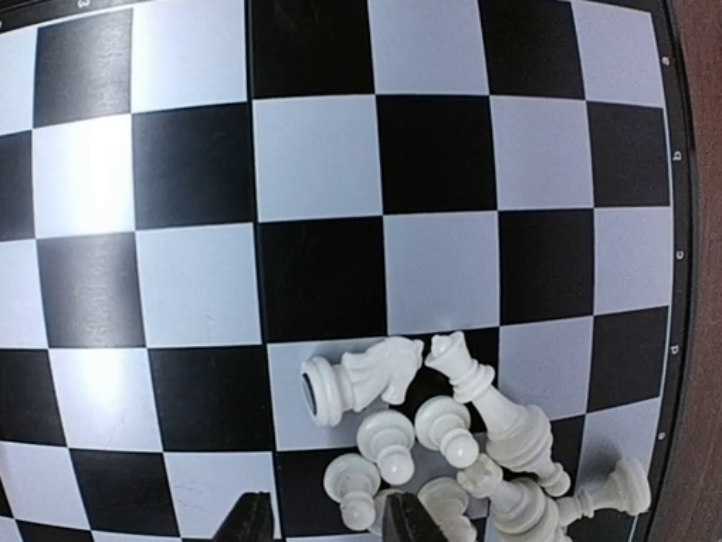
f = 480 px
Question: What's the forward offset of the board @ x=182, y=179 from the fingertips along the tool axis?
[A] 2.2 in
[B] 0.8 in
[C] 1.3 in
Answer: A

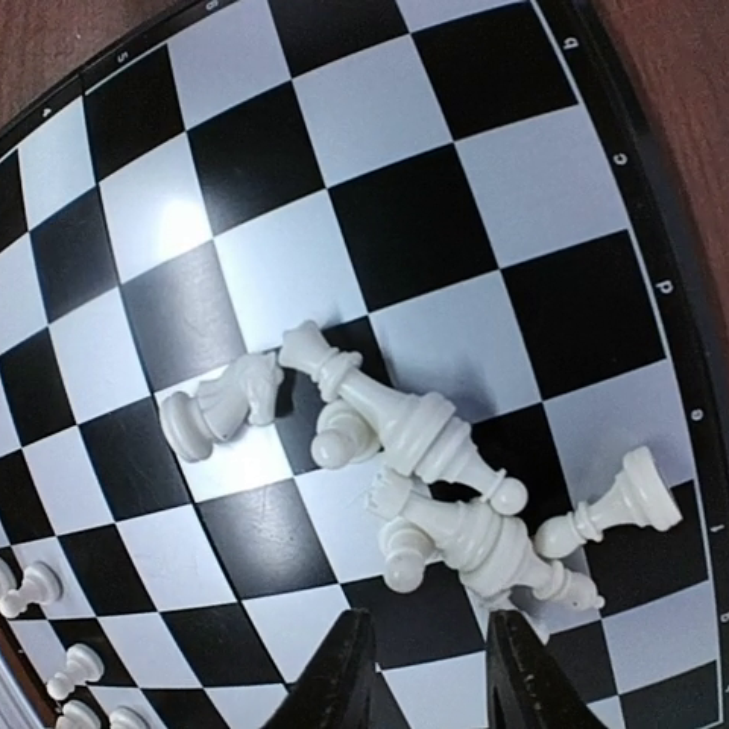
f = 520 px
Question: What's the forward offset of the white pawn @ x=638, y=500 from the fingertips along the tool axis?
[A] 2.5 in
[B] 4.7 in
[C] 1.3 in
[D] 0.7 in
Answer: D

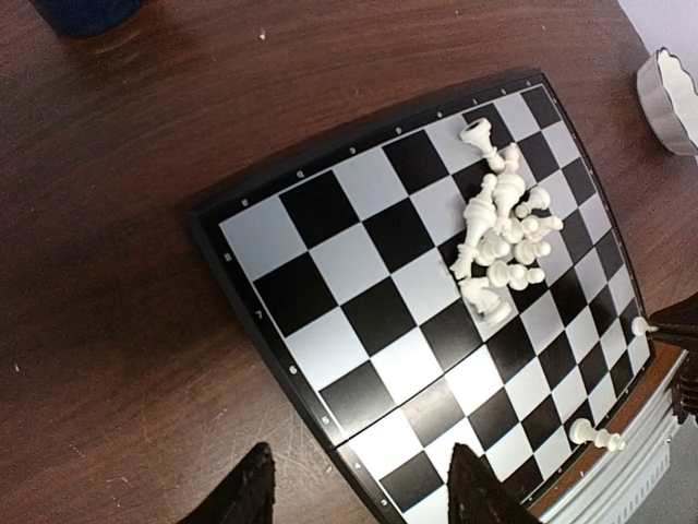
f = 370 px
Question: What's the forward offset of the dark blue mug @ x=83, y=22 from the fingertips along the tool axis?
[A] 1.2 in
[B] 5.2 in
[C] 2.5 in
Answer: B

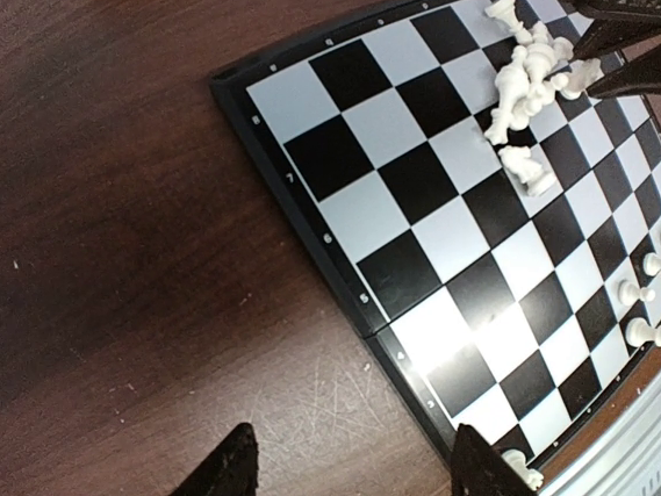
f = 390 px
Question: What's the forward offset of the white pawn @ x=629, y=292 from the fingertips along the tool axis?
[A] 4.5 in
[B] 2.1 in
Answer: A

